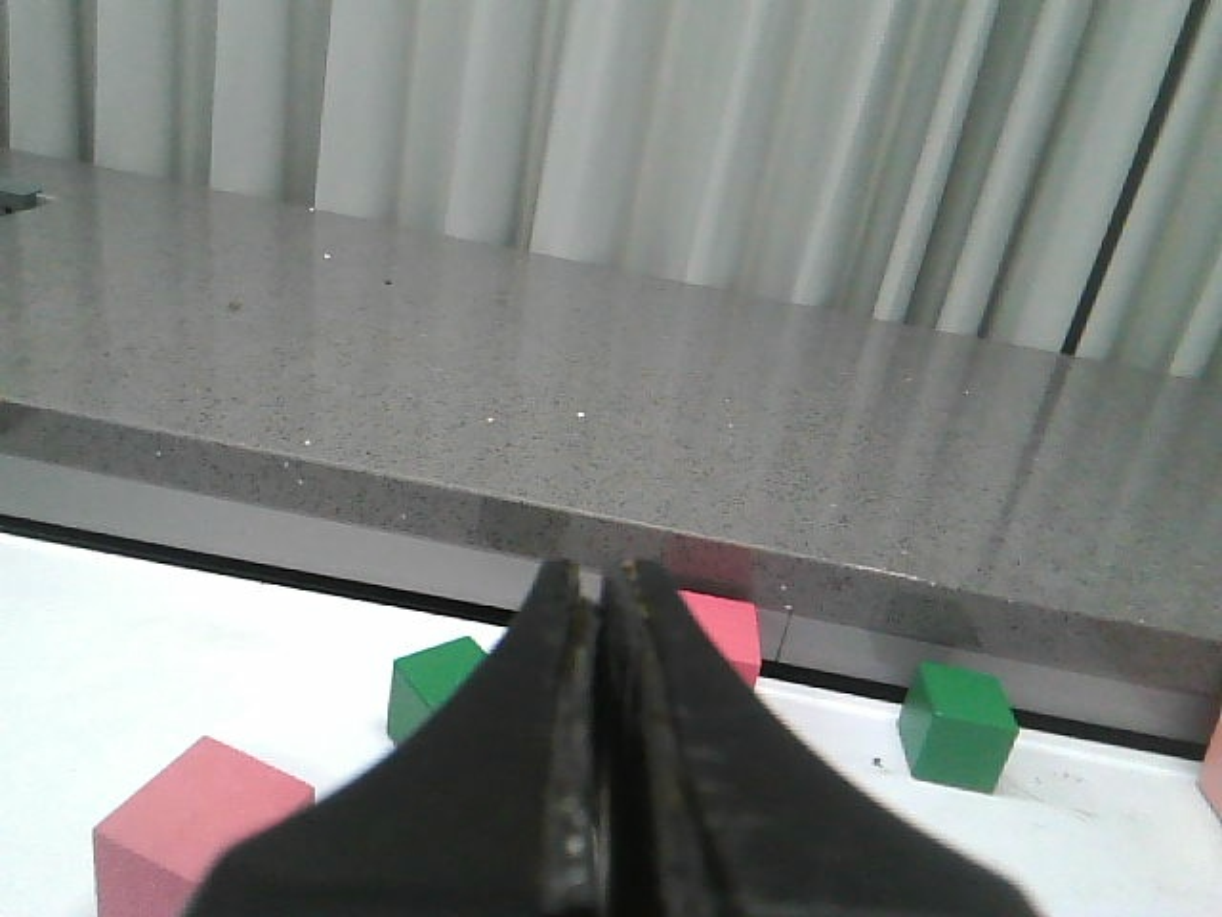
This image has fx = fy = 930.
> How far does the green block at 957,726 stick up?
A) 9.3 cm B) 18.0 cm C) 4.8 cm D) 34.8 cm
C
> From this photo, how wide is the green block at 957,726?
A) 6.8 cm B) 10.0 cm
A
